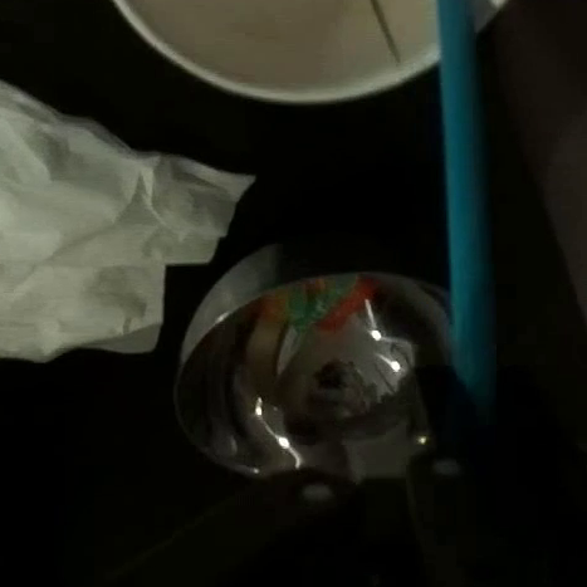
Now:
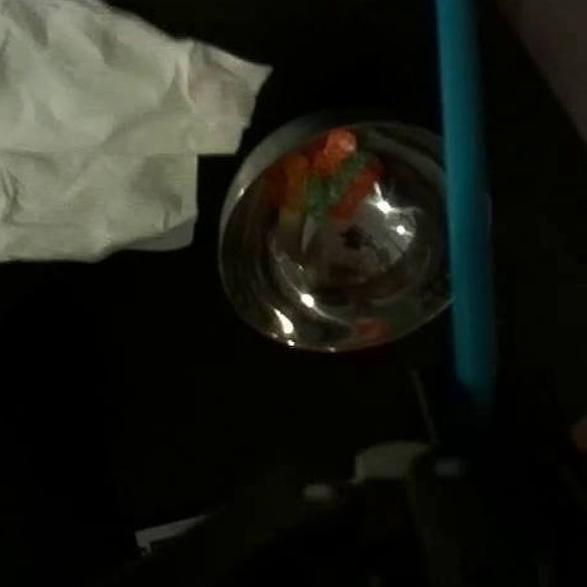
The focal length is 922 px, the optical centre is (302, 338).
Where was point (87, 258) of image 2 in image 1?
[35, 357]
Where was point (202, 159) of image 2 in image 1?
[171, 268]
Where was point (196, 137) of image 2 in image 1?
[163, 248]
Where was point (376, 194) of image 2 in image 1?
[367, 313]
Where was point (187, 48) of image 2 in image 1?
[153, 162]
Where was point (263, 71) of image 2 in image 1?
[243, 180]
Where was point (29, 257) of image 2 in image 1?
out of view
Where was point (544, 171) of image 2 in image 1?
[563, 292]
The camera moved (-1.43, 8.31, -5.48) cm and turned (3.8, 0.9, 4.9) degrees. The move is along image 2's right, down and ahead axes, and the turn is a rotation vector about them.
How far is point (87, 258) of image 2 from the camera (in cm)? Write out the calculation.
In image 1: (35, 357)
Lens distortion: small
Corrected for the turn = (35, 357) rotated by (-3.8, -0.9, -4.9) degrees = (23, 442)
Disparity in y = 442 - 258 = 184 px
Pixels from centre = 442 - 338 = 104 px
Depth = (focal length · move down - pixels from centre · move ahead) / disparity = (922 · 8.31 - 104 · (-5.48)) / 184 = (7661.82 - (-569.92)) / 184 = 8231.74 / 184 = 44.7 cm
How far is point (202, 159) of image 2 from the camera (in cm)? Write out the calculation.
In image 1: (171, 268)
Lens distortion: small
Corrected for the turn = (171, 268) rotated by (-3.8, -0.9, -4.9) degrees = (154, 341)
Disparity in y = 341 - 159 = 182 px
Pixels from centre = 341 - 338 = 3 px
Depth = (focal length · move down - pixels from centre · move ahead) / disparity = (922 · 8.31 - 3 · (-5.48)) / 182 = (7661.82 - (-16.44)) / 182 = 7678.26 / 182 = 42.2 cm
